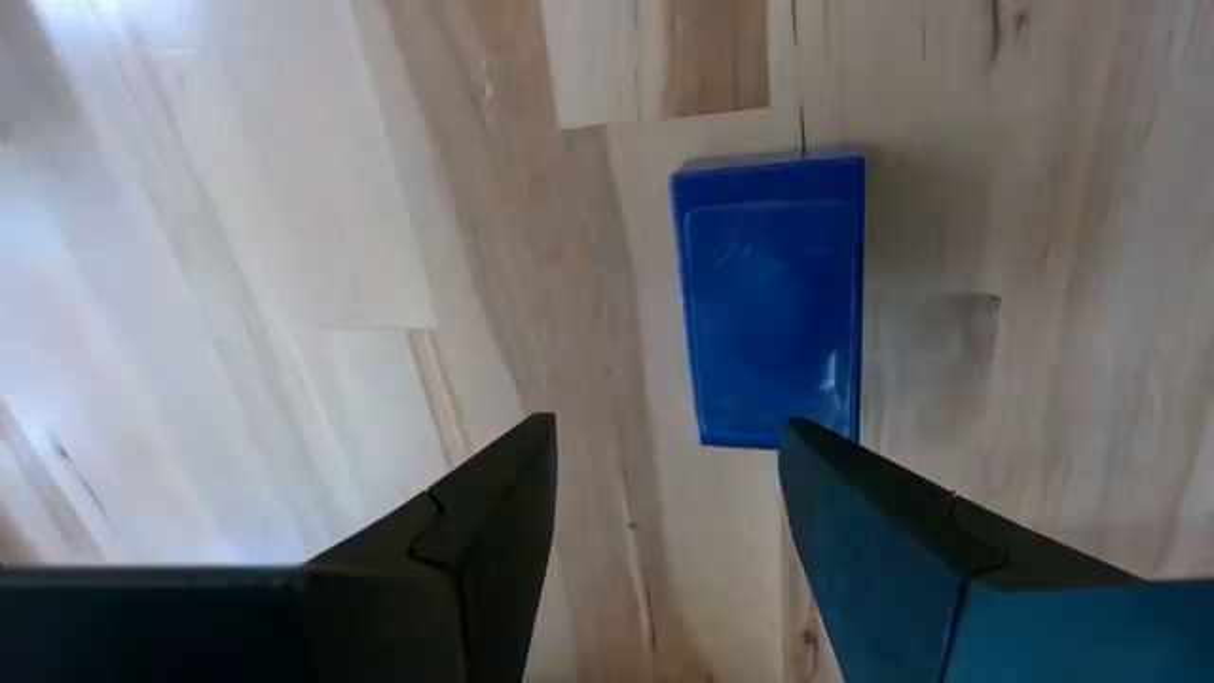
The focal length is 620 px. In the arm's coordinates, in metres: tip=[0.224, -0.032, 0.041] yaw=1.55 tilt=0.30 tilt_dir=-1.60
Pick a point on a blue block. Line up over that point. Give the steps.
Blue block: pixel (769, 300)
Spot straight below the gripper: (692, 398)
Offset right in the picture ≈ 0.014 m
Offset up in the picture ≈ 0.024 m
Picture right, in the arm's axes = (cos(yaw), sin(yaw)) = (cos(1.55), sin(1.55)) = (0.021, 1.000)
Picture up, in the arm's axes = (-sin(yaw), cos(yaw)) = (-1.000, 0.021)
Move = offset right × picture right + offset up × picture up = 0.014 × (0.021, 1.000) + 0.024 × (-1.000, 0.021) = (-0.024, 0.015) m
Goal = tip + move = (0.224, -0.032) + (-0.024, 0.015) = (0.200, -0.017) m
Distance to move = √((-0.024)² + 0.015²) = 0.028 m
Lined up already (within 0.02 m)? 0.028 ≥ 0.02, so no
